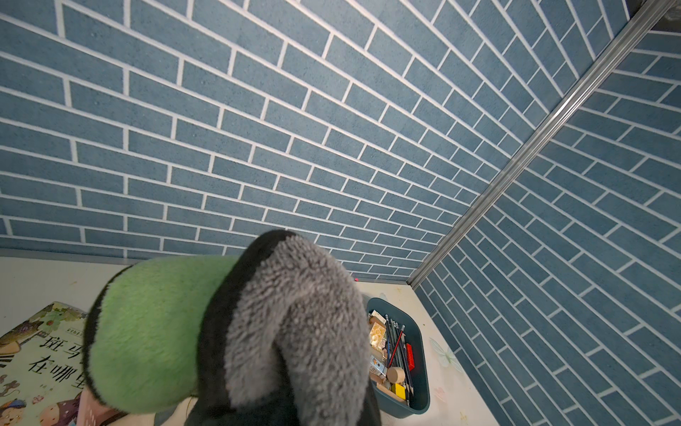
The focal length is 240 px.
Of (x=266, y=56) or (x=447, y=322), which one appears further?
(x=447, y=322)

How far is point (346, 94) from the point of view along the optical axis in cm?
42.7

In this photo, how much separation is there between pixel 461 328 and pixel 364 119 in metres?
0.685

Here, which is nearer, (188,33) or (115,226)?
(188,33)

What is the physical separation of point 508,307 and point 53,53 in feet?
3.268

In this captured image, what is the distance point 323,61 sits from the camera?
379 millimetres

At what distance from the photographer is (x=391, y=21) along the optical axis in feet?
1.234

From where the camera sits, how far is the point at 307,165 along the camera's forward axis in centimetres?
49.2

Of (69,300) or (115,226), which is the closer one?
(69,300)

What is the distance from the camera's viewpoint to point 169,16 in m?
0.292

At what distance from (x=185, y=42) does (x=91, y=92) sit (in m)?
0.140

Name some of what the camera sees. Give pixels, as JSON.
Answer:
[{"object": "picture book", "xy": [37, 350]}, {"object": "cloth", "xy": [258, 332]}]

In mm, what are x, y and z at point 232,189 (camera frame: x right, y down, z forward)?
(-202, -65, 471)

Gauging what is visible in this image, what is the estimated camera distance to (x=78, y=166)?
1.215 feet

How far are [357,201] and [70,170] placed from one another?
523 millimetres

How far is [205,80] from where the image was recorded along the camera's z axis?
0.344 meters

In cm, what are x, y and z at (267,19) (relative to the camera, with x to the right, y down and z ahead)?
(-8.9, -26.0, 32.2)

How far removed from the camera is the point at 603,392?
504 millimetres
